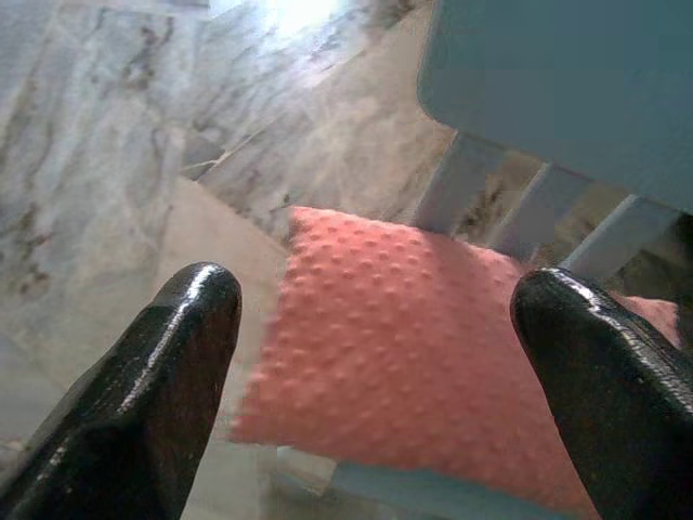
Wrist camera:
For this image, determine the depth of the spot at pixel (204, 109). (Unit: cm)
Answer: 90.9
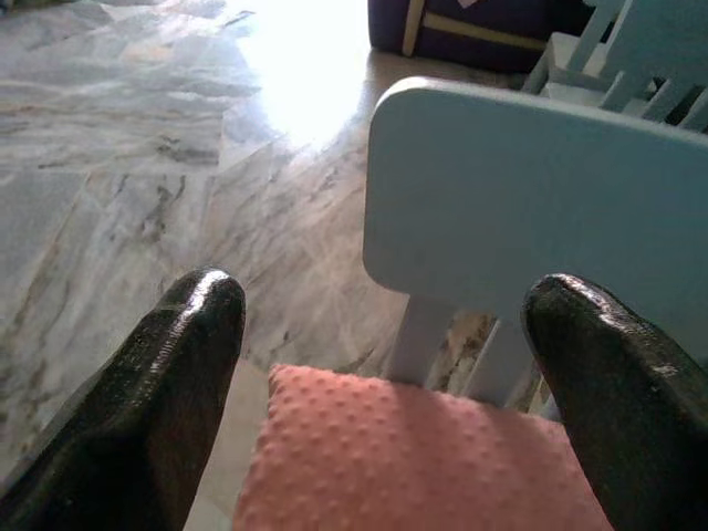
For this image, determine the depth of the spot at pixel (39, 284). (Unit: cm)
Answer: 90.4
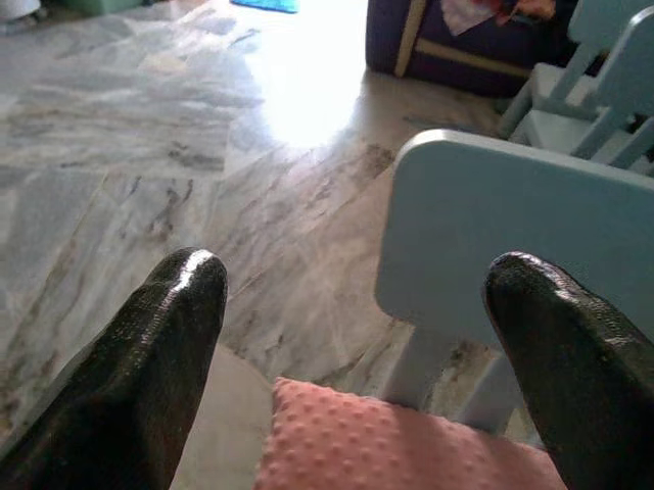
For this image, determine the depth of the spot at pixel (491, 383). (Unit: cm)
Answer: 44.3
